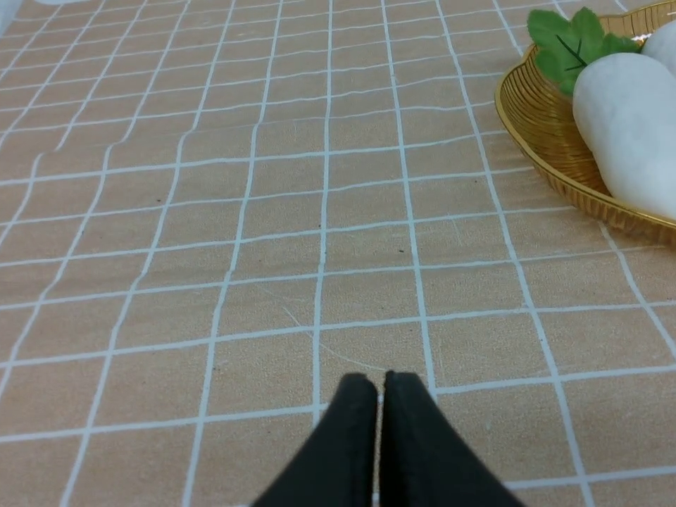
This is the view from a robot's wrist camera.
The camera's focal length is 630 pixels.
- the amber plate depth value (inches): 14.5
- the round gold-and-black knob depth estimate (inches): Not visible.
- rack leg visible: NO.
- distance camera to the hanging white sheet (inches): Not in view.
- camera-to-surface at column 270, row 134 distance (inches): 16.8
